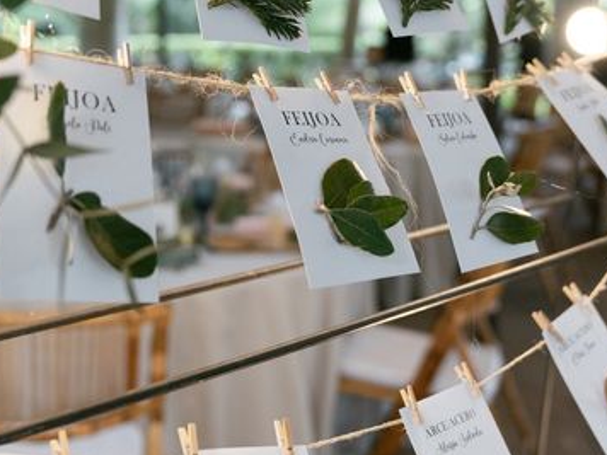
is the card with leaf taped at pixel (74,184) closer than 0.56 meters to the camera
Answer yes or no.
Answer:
no
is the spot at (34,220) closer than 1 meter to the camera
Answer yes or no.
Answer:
yes
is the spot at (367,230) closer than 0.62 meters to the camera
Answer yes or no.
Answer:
no
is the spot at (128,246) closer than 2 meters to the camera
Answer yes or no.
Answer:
yes
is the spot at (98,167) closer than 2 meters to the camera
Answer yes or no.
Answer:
yes
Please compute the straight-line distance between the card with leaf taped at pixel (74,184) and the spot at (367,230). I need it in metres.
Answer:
0.194
